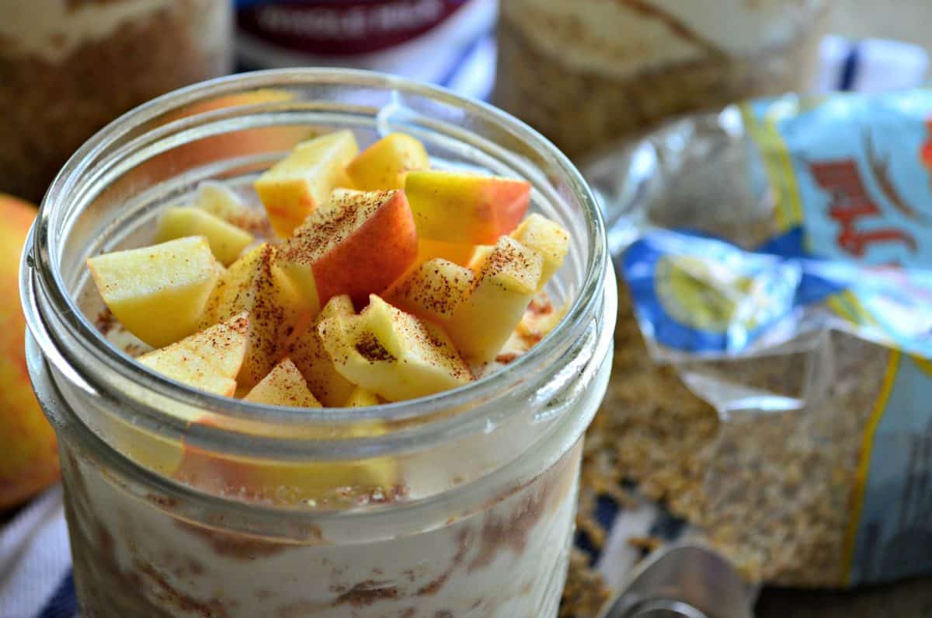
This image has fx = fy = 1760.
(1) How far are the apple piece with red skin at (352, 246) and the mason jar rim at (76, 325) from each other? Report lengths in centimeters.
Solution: 4.1 cm.
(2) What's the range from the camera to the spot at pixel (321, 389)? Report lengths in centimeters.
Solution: 25.5 cm.
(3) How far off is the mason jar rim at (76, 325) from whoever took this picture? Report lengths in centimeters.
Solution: 24.3 cm.
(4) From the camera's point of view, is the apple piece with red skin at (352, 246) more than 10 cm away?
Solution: Yes.
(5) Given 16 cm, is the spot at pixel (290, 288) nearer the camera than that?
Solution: No.
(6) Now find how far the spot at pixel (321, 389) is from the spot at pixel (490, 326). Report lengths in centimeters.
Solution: 2.7 cm.
